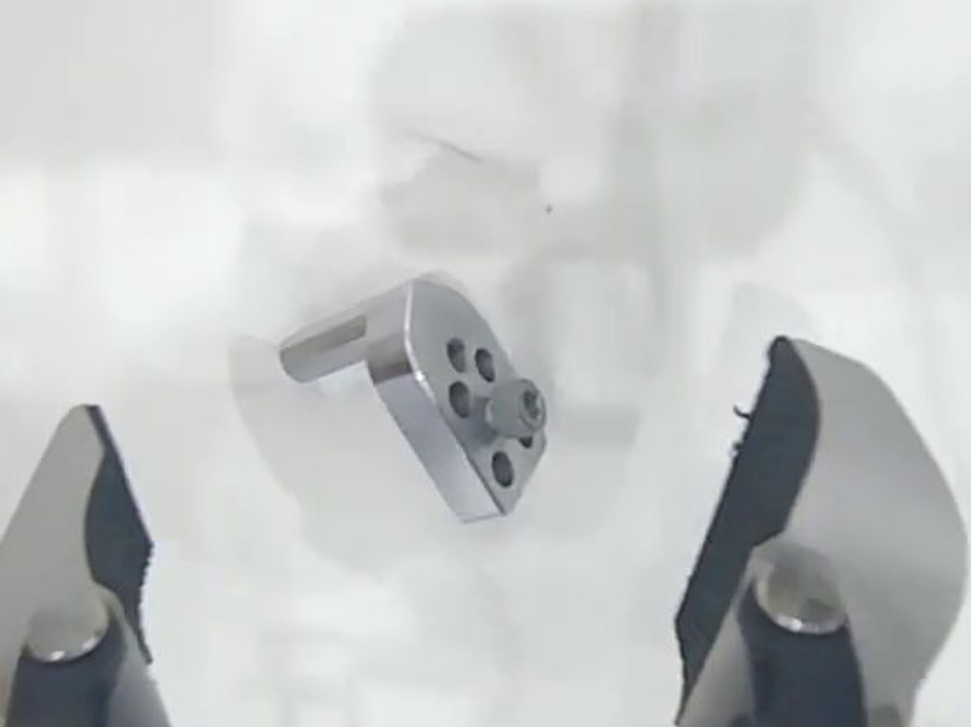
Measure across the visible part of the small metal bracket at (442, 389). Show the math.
Real size: about 4.4 cm
Endpoints: (346, 311), (536, 466)
Size in the image = sqrt((536 - 346)^2 + (466 - 311)^2) = 245 px
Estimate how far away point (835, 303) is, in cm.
14.2
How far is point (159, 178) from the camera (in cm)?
15.4
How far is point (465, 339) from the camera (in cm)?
14.3
